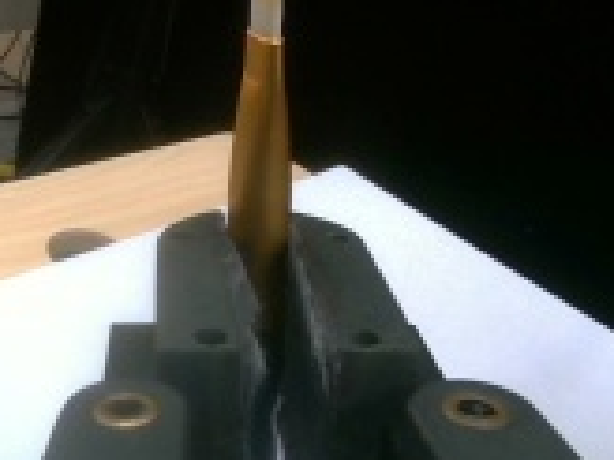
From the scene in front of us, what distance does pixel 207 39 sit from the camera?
1.499 metres

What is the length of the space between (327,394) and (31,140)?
1.514 metres

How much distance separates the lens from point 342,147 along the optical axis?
1412 mm

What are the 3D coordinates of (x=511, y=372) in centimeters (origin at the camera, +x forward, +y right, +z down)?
(49.2, 11.5, 8.2)

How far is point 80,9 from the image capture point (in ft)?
4.535

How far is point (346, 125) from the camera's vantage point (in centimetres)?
139.4

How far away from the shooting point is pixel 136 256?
0.458m

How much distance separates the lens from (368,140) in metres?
1.377

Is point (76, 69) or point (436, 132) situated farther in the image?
point (76, 69)

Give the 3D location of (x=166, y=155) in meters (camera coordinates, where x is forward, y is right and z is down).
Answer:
(0.626, -0.110, -0.058)

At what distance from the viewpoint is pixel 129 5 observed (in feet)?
4.735

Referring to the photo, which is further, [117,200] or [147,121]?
[147,121]

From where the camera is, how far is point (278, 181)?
0.099 metres

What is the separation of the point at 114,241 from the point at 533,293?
28.9 centimetres

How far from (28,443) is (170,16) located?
130.4 cm

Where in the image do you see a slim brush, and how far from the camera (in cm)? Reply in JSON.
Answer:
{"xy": [256, 136], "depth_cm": 9.6}

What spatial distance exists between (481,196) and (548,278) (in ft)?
0.512

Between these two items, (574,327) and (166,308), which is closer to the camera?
(166,308)
